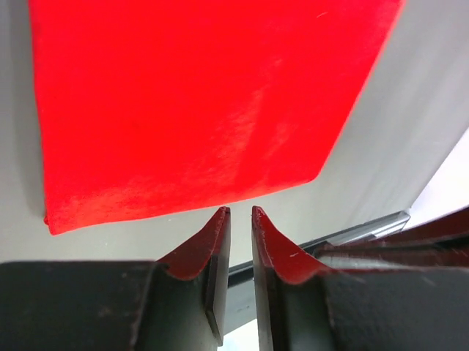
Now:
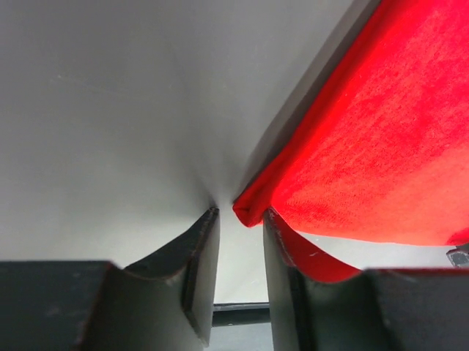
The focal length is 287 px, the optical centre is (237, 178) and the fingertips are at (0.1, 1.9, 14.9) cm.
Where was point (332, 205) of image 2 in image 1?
[139, 195]
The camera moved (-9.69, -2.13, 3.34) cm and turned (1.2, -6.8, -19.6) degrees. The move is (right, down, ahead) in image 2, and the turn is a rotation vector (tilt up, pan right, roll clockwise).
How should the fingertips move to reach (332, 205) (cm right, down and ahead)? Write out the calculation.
In image 1: (139, 195)
Lens distortion: small
Without the rotation = (139, 195) rotated by (-1.2, 6.8, 19.6) degrees = (174, 173)
Parallax in x = 174 - 332 = -158 px
Pixels from centre = 174 - 237 = -63 px
Depth = (focal length * move right - pixels from centre * move ahead) / parallax = (287 * (-9.69) - (-63) * 3.34) / (-158) = (-2781.03 - (-210.42)) / (-158) = -2570.61 / (-158) = 16.3 cm
Right of the camera = (x - centre x) * depth / focal length = (332 - 237) * 16.3 / 287 = 5.4 cm
Down from the camera = (y - centre y) * depth / focal length = (205 - 178) * 16.3 / 287 = 1.5 cm
From the fingertips = (right, down, depth) - fingertips = (5.4, 1.5, 16.3) - (0.1, 1.9, 14.9) = (5.3, -0.4, 1.4) cm
Between the fingers? no
